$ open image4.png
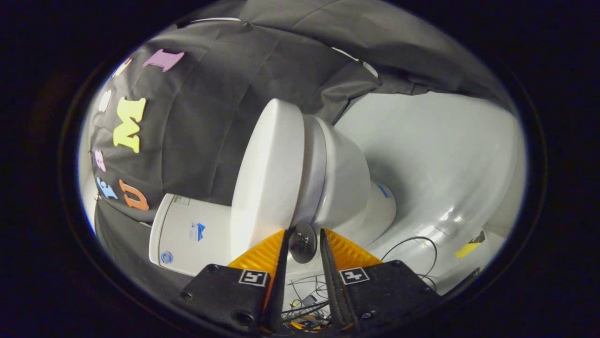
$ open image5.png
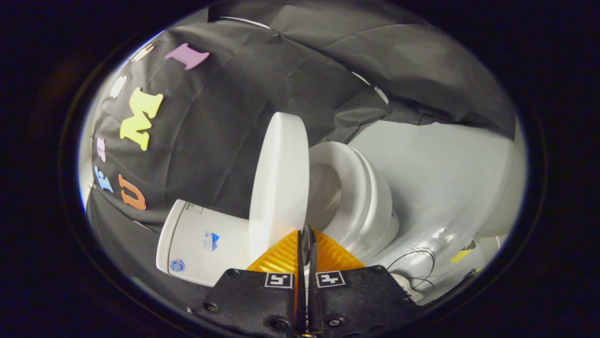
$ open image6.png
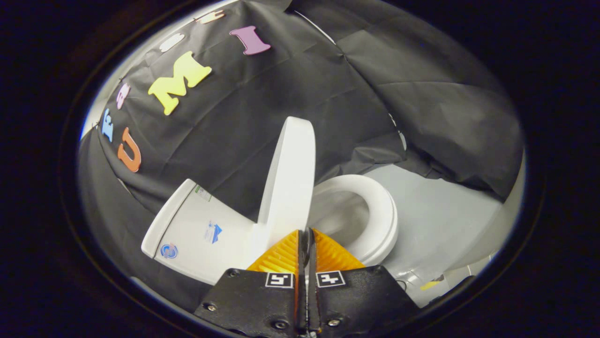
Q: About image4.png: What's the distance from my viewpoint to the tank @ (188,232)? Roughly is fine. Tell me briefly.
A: Depth: 33 cm.
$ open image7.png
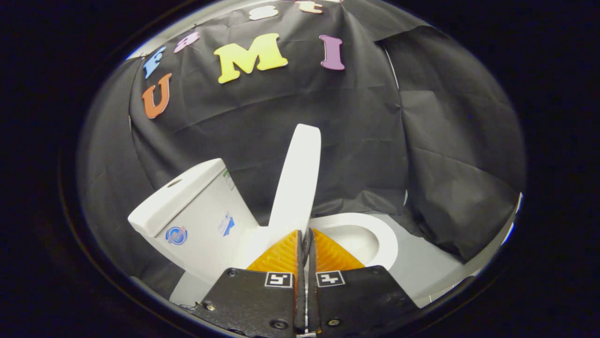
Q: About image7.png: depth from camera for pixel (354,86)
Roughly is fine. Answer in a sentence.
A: Pixel (354,86) sits about 75 cm away.
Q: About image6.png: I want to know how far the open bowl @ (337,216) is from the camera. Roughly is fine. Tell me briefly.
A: 48 cm from the camera.
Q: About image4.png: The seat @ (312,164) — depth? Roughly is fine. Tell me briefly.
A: Roughly 16 cm from the viewpoint.
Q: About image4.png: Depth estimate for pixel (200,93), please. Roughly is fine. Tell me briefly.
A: Estimated at 57 cm.
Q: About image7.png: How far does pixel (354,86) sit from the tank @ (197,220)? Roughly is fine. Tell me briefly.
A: Best guess: 103 cm.
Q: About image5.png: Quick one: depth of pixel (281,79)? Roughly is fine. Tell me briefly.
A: Around 70 cm.
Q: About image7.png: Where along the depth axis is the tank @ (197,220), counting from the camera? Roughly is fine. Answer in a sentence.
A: That's 25 cm.
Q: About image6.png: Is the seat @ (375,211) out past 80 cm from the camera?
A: No
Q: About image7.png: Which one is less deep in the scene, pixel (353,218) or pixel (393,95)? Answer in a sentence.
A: Pixel (353,218) is closer.
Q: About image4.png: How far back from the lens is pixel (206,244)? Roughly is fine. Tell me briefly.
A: 34 cm, roughly.
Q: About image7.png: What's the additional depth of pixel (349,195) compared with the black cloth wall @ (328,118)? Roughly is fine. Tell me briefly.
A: by 28 cm
